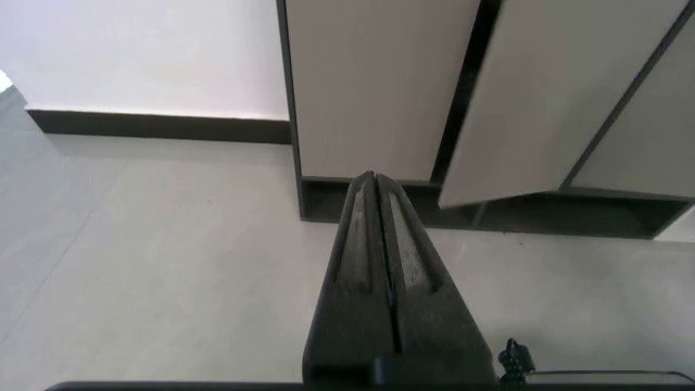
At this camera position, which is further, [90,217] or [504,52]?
[90,217]

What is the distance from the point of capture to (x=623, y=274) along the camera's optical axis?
554 mm

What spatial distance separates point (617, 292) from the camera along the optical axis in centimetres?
53.0

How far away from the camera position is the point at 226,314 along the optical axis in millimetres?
480

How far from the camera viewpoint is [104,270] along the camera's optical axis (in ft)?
1.694

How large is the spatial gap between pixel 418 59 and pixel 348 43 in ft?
0.251

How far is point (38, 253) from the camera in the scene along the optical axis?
1.747 ft

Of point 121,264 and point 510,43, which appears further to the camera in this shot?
point 121,264

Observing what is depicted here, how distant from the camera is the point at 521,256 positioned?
1.853ft

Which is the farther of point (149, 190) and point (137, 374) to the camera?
point (149, 190)

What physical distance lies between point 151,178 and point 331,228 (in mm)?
344

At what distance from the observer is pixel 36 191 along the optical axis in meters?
0.613

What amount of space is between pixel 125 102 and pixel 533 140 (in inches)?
27.26

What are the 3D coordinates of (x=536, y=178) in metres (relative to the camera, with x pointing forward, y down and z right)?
(0.492, -0.028, 0.270)

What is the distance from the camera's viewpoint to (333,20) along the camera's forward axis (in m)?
0.344

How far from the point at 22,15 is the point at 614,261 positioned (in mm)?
1020

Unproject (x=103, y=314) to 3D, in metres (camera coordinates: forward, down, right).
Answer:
(0.475, 0.157, -0.327)

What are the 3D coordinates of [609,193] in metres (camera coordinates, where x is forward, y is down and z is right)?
(0.513, -0.007, 0.390)

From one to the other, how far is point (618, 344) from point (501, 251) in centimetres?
19.2

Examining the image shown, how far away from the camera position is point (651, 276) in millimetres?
553

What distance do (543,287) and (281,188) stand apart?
0.454m
